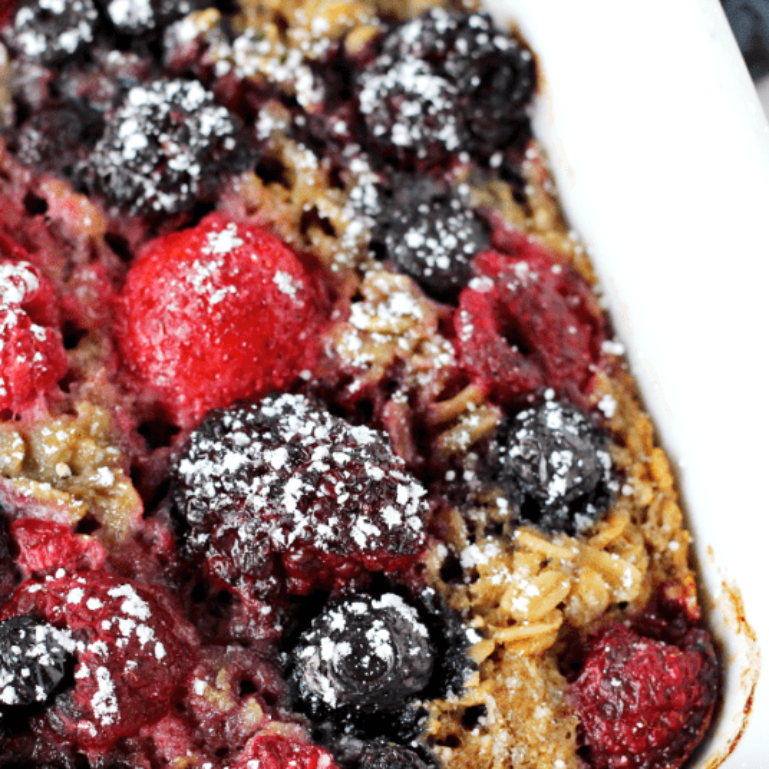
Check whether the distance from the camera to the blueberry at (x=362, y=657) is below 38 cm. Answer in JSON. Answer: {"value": true}
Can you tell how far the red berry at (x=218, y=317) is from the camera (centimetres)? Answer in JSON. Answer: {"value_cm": 20.9}
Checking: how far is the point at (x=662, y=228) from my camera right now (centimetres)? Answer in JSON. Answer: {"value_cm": 22.2}
